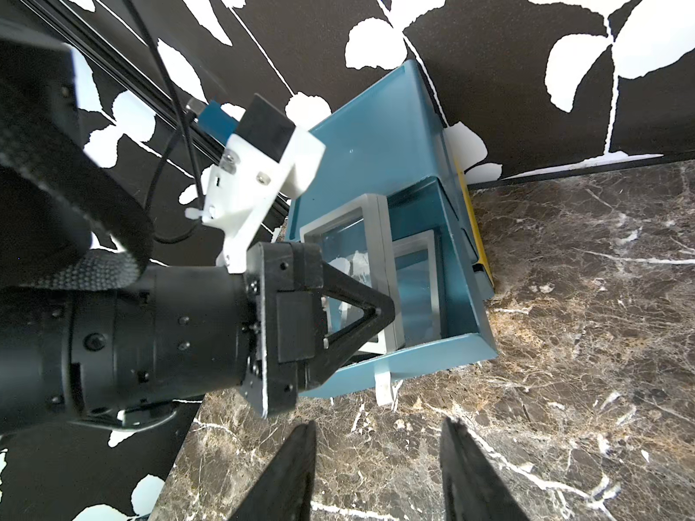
sideways offset of the open drawer at [412, 365] from fingertips (cm; use signs: + is right)	+2.9
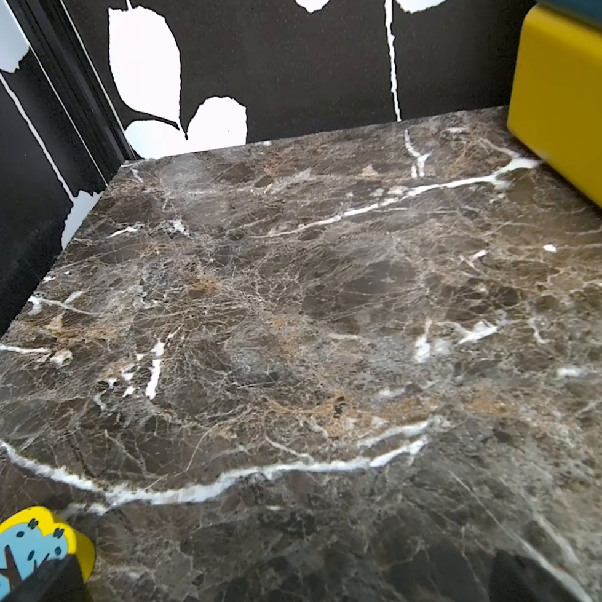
sideways offset of the little sticker at [10, 563] from fingertips (cm; use signs: + is right)	-11.2
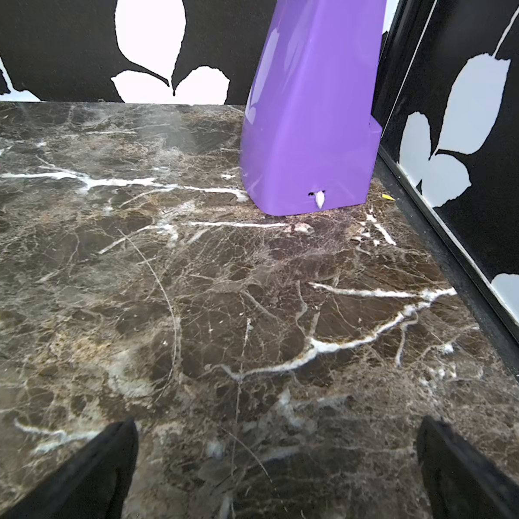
sideways offset of the purple wedge at [312, 134] from fingertips (cm; count right as positive)	+2.5
